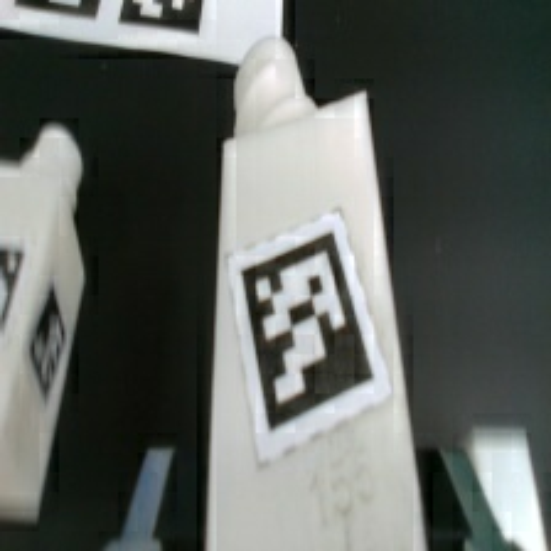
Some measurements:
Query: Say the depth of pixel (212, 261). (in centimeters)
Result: Depth: 19.0 cm.
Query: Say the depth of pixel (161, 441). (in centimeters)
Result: Depth: 16.2 cm.
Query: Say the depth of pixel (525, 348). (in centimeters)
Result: Depth: 18.9 cm.
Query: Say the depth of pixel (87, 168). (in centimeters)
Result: Depth: 20.0 cm.
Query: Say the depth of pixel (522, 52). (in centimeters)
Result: Depth: 25.4 cm.
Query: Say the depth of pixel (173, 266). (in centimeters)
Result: Depth: 18.7 cm.
